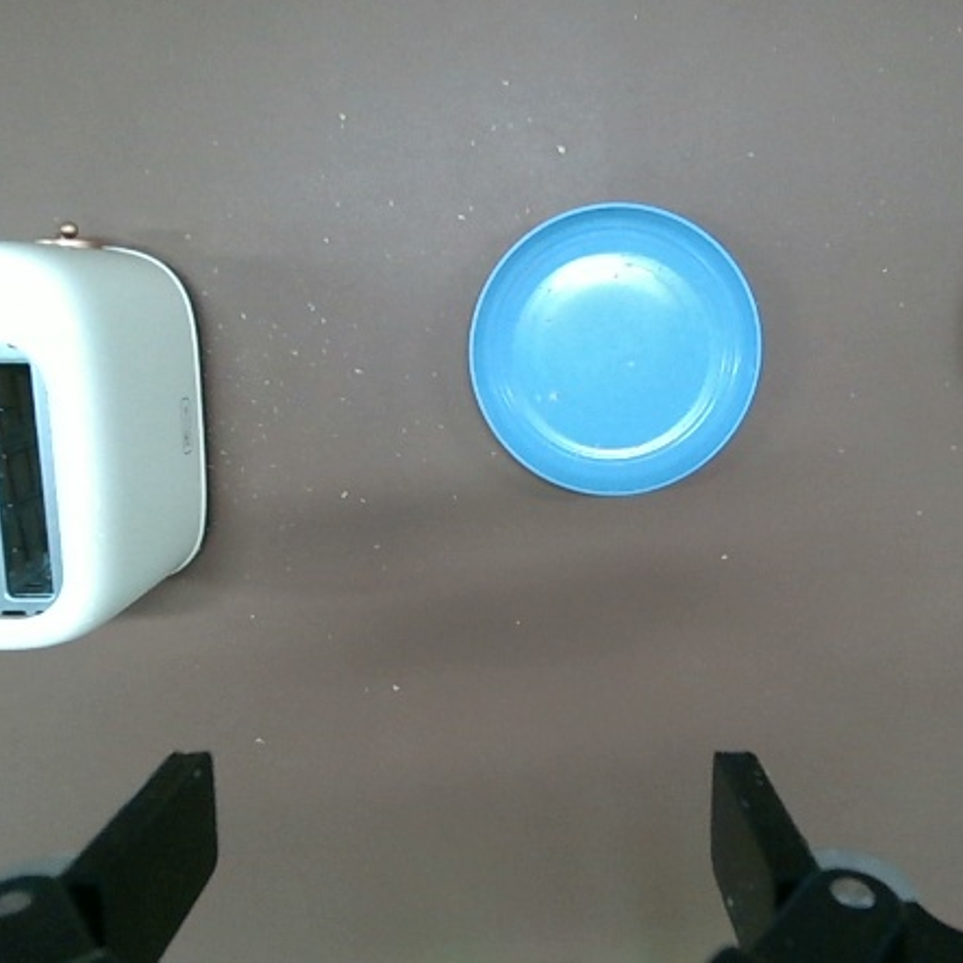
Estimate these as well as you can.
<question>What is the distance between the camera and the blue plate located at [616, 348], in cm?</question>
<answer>Maybe 59.0 centimetres.</answer>
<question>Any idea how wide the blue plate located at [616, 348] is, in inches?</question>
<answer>About 7.9 inches across.</answer>
